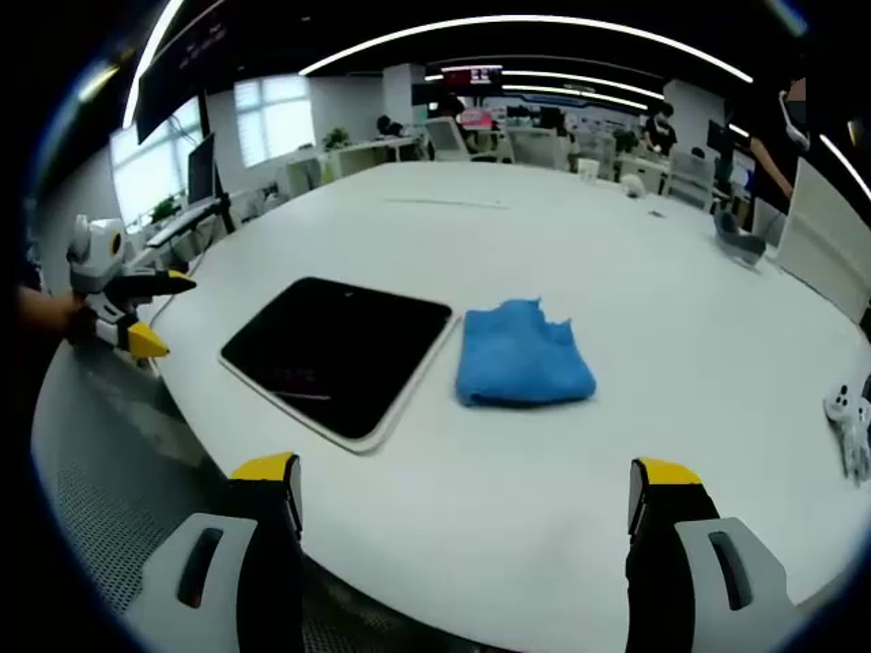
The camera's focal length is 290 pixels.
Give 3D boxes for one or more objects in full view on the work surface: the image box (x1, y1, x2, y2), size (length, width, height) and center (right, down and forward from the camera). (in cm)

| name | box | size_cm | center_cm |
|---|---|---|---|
| blue cloth | [456, 299, 596, 405] | [9.9, 9.3, 2.5] | [6.8, 2.1, 21.8] |

